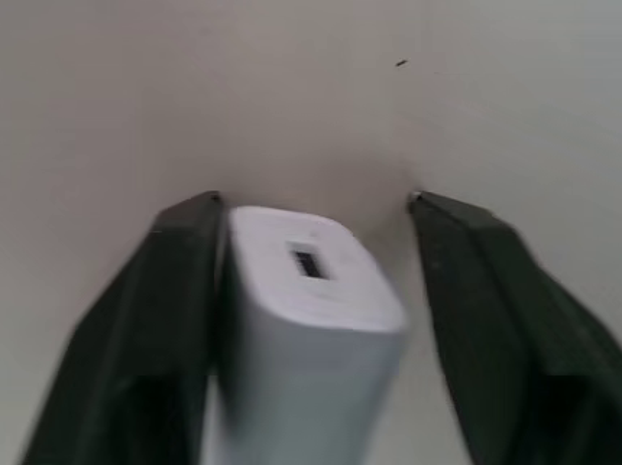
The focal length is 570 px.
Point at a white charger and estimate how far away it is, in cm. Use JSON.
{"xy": [304, 341], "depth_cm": 7.6}
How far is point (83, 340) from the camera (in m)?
0.072
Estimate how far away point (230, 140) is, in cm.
10.6
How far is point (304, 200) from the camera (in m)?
0.109
